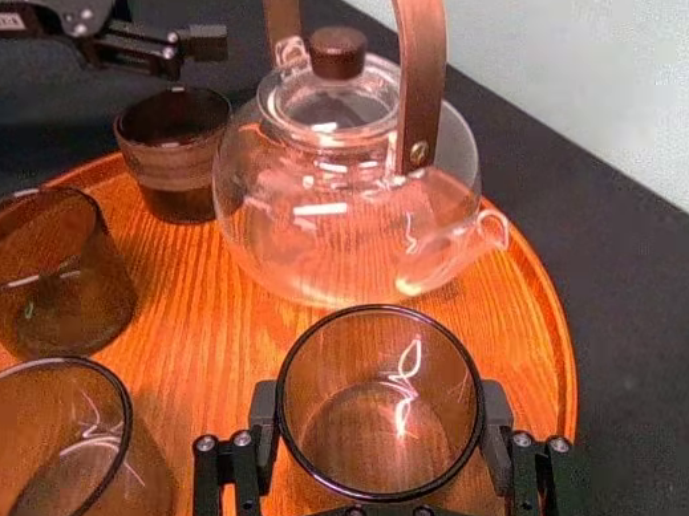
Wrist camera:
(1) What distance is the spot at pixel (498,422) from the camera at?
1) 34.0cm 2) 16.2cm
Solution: 2) 16.2cm
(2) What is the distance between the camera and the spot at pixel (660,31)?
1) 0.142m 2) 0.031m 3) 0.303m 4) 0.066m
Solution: 3) 0.303m
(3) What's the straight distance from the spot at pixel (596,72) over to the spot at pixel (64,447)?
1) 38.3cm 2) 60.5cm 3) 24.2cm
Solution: 1) 38.3cm
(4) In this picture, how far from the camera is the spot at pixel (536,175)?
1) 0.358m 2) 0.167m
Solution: 1) 0.358m
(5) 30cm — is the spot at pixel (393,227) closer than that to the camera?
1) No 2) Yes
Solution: 2) Yes
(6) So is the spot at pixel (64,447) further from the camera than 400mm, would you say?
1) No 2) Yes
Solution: 1) No
